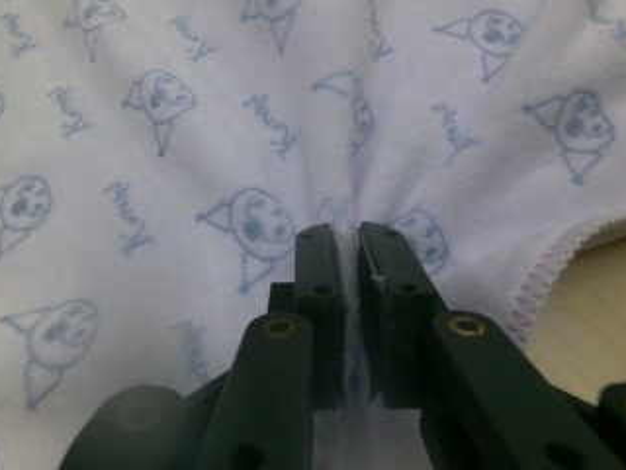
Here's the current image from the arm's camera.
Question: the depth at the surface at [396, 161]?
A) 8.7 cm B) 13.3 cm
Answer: B

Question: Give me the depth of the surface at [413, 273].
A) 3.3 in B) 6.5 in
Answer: A

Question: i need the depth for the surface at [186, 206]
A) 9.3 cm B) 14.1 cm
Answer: B

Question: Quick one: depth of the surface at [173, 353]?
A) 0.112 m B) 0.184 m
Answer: A

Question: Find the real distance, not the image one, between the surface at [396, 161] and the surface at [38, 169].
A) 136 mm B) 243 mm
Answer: A

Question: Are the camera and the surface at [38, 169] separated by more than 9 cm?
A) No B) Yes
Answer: B

